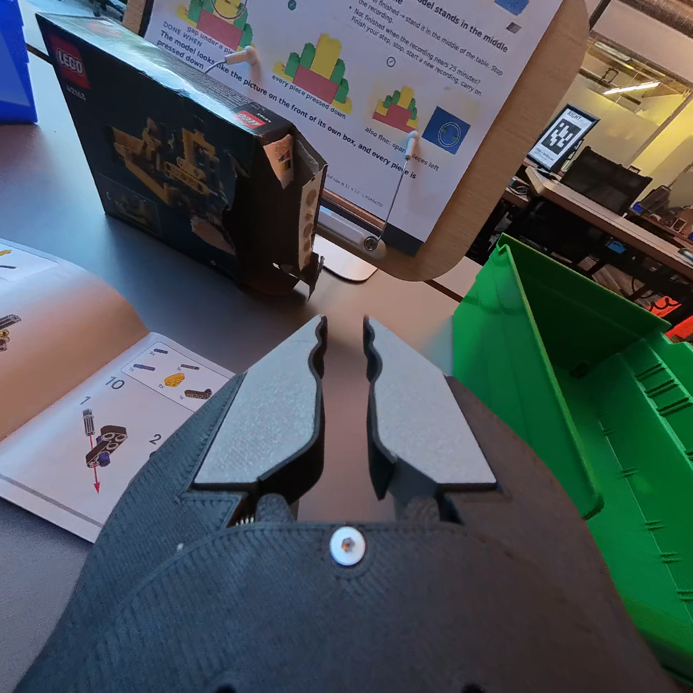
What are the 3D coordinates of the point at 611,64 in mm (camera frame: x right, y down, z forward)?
(4111, -4374, 4508)

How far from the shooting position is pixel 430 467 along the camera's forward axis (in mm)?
67

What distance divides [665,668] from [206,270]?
1.234 ft

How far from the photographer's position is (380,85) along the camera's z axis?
0.760 ft

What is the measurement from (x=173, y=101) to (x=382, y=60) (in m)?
0.163

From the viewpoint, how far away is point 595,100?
473.3cm

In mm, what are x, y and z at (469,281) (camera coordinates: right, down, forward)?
(192, -101, 453)

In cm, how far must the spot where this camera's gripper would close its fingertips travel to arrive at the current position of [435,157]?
18.3

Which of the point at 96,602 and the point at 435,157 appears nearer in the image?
the point at 96,602

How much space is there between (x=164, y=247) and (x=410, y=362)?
25.5 centimetres

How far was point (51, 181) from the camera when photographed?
256 mm

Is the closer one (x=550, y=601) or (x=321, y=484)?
(x=550, y=601)

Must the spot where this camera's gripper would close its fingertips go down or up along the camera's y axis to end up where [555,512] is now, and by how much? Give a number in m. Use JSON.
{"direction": "down", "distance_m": 0.048}

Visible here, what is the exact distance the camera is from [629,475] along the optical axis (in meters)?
0.272

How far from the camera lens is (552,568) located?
5.1cm

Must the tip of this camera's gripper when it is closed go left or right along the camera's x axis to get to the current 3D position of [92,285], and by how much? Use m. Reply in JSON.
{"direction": "left", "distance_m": 0.145}

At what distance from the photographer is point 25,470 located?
0.127 metres

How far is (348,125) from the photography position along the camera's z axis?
0.789ft

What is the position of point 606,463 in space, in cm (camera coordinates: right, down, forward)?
(25.1, 11.3, 28.0)

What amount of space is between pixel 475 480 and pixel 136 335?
0.663ft

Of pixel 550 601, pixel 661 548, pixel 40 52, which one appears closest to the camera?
pixel 550 601

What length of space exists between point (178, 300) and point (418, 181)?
0.217 m

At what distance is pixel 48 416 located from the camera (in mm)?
141

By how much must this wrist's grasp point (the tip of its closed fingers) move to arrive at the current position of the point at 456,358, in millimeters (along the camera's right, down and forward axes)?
(111, 26, 142)

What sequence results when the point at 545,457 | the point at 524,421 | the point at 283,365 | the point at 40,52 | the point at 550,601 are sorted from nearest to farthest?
the point at 550,601, the point at 283,365, the point at 545,457, the point at 524,421, the point at 40,52

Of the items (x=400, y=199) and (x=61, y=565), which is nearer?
(x=61, y=565)

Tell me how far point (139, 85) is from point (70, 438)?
19.8 cm
